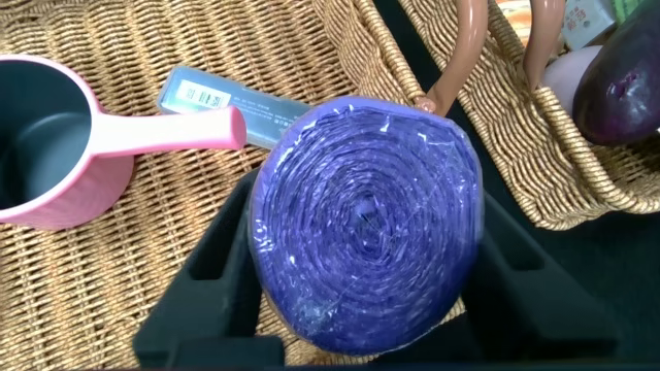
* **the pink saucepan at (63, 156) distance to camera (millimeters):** 207
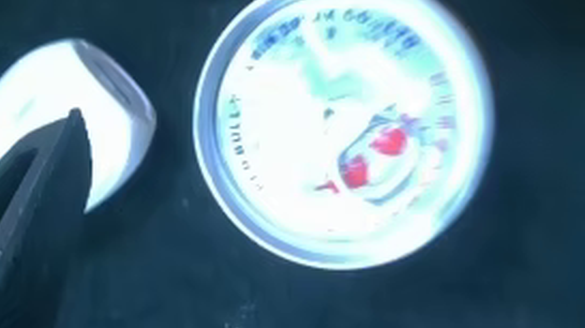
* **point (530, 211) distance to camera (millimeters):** 224
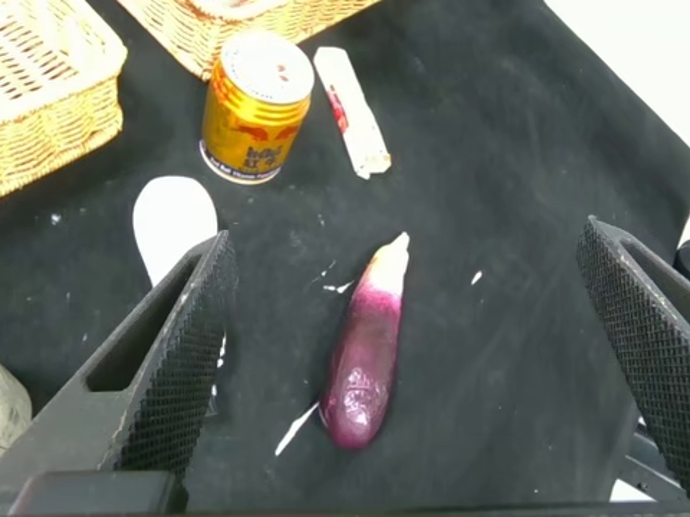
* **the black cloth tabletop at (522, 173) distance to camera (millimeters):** 482
